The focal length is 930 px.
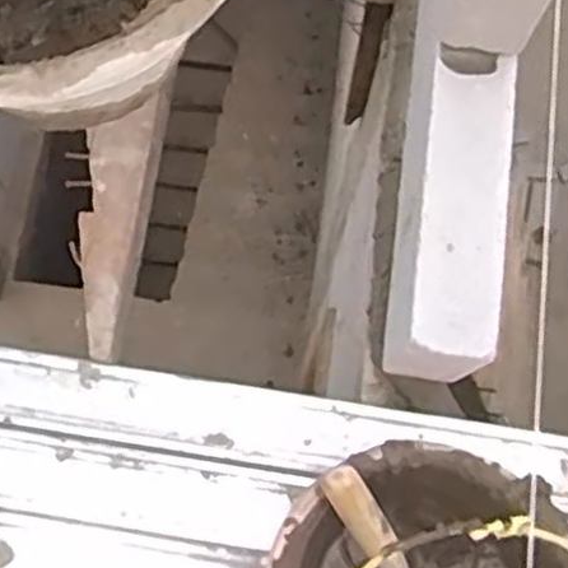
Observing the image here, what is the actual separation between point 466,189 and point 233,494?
0.394 m

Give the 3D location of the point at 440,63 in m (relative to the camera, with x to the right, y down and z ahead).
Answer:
(0.141, -0.200, 0.830)

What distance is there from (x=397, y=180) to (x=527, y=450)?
31.8cm

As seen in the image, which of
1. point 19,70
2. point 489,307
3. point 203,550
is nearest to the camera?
point 19,70

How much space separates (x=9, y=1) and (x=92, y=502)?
53.0 cm

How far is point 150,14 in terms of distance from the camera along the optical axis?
1.524ft

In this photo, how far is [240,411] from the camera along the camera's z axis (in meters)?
0.982

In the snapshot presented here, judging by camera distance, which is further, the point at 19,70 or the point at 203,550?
the point at 203,550

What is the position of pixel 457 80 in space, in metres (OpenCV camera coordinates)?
(0.158, -0.185, 0.834)

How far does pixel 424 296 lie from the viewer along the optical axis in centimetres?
79.4

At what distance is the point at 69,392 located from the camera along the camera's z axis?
978mm

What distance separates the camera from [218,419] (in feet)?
3.202

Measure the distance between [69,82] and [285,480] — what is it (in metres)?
0.596

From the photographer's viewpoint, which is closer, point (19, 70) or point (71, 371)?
point (19, 70)

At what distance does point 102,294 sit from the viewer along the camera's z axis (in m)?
0.967

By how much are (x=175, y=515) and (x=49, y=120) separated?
50.2cm

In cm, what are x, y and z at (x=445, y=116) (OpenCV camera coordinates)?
(14.4, -15.0, 82.4)

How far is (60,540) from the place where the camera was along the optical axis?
945 millimetres

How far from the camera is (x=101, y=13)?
615mm

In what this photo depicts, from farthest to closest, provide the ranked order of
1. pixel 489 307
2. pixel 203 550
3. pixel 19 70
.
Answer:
1. pixel 203 550
2. pixel 489 307
3. pixel 19 70

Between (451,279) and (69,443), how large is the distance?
0.434 meters

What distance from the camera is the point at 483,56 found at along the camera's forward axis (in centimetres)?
82.4
